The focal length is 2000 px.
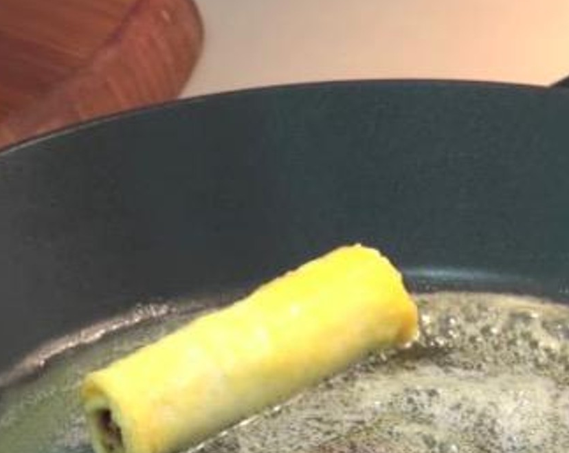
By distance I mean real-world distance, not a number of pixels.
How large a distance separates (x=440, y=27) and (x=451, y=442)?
371mm

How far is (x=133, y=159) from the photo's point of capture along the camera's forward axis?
0.84m

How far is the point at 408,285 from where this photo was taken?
84cm

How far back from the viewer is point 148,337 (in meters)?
0.82

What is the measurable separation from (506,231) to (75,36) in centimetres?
26

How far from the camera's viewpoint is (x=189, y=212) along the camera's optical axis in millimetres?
847

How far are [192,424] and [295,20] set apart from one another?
0.39 metres

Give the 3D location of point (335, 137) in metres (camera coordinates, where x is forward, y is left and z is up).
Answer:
(0.85, -0.02, 0.04)

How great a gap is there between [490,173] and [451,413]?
136mm

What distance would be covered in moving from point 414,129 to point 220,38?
235mm

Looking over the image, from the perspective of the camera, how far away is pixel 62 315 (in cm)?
83

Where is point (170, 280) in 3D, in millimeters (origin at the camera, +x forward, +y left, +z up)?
(844, 48, -23)

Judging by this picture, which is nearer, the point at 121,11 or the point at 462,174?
the point at 462,174

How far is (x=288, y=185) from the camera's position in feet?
2.80

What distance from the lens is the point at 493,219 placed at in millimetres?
850

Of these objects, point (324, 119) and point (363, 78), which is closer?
point (324, 119)

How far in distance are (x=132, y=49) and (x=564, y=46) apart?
23 cm

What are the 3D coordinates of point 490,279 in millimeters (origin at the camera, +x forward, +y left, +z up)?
(844, -87, -22)

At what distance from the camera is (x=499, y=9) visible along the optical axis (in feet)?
3.53

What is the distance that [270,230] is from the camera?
0.85 meters
